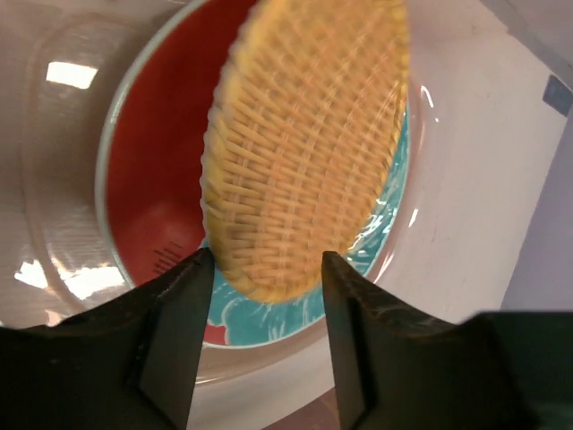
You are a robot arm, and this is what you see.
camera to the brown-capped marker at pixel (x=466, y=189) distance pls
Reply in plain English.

I can't answer that: there isn't a brown-capped marker in the photo.

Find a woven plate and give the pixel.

(x=304, y=143)

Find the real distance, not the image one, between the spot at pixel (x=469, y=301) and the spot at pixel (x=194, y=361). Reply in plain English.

I get 50.6 centimetres.

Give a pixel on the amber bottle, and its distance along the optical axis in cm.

I don't see the amber bottle anywhere in the frame.

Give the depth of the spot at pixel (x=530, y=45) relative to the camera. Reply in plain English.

Roughly 40.8 centimetres.

